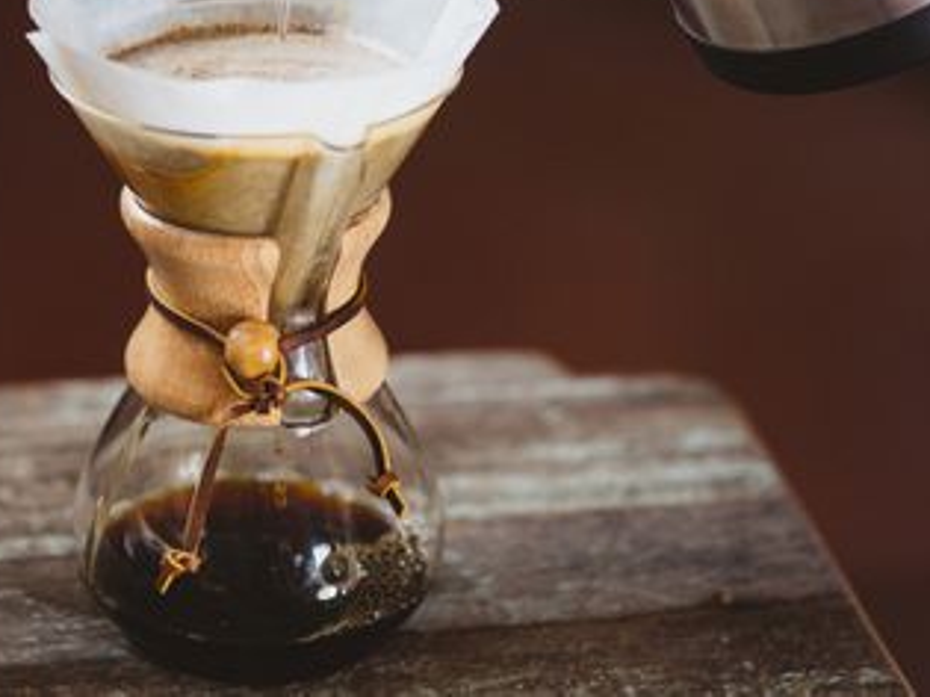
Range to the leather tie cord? 81.2 centimetres or so.
